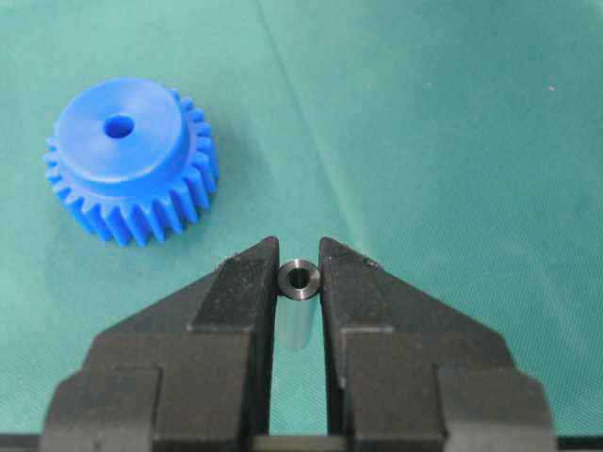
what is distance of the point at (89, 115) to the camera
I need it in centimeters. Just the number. 28.0
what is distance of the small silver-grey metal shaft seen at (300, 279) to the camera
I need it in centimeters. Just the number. 14.7
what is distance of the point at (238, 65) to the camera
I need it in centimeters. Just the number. 35.1
